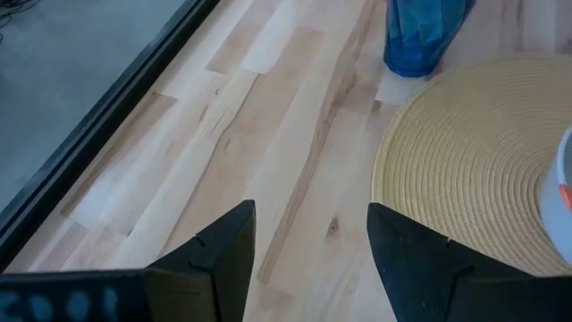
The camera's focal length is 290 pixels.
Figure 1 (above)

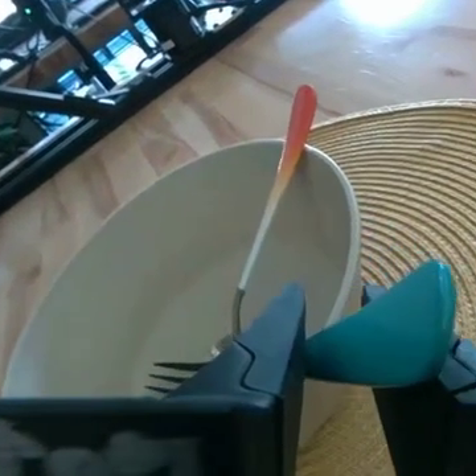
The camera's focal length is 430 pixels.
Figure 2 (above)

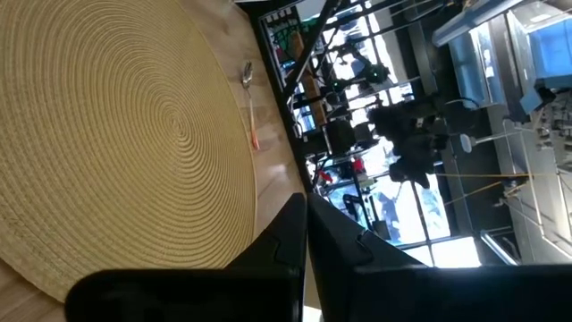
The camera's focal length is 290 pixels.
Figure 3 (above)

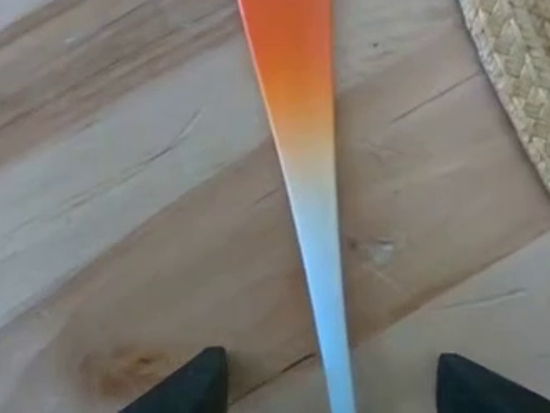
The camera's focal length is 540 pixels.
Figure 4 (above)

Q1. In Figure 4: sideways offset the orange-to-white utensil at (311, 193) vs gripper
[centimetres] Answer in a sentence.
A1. The off-center distance of the orange-to-white utensil at (311, 193) from the gripper centerline is 0.6 centimeters to the left.

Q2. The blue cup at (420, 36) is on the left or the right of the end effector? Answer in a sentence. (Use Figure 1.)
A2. For alignment with the blue cup at (420, 36), the direction of travel is right.

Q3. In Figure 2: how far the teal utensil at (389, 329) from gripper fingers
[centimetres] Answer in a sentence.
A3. The distance separating the teal utensil at (389, 329) from the fingertips is 3.9 centimeters.

